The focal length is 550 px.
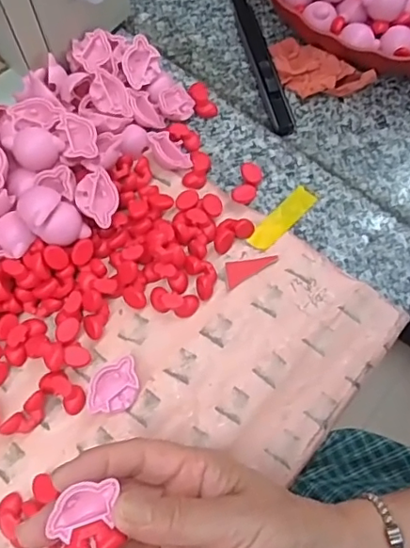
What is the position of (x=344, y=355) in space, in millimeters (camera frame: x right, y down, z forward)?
(90, 53, 361)

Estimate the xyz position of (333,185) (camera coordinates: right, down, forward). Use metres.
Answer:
(0.095, -0.065, 0.406)

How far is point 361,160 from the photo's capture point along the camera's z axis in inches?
16.65

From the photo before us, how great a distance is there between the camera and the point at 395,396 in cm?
104.5

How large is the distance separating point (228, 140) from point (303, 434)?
21.8 centimetres

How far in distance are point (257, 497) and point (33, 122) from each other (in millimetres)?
275

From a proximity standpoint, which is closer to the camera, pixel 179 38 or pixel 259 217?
pixel 259 217

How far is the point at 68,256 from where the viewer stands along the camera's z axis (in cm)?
35.2

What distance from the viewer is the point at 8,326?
13.87 inches

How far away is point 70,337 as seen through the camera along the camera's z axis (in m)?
0.35

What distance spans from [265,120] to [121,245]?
15.9 centimetres

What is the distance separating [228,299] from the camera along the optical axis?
14.47 inches

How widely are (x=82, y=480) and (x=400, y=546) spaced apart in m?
0.16

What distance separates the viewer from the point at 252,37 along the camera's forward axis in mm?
456

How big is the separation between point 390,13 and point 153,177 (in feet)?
0.76

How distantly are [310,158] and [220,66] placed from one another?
11.3 cm

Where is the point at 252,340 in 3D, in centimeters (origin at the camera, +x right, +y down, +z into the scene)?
(3.1, 4.3, 35.9)

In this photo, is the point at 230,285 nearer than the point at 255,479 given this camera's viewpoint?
No

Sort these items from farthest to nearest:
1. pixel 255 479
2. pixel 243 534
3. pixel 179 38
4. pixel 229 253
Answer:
pixel 179 38, pixel 229 253, pixel 255 479, pixel 243 534

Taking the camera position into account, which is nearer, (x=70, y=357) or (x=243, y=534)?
(x=243, y=534)

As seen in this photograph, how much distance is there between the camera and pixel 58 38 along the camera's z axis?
1.325ft

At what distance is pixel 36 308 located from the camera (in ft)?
1.18

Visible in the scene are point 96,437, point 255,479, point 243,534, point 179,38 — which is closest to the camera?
point 243,534
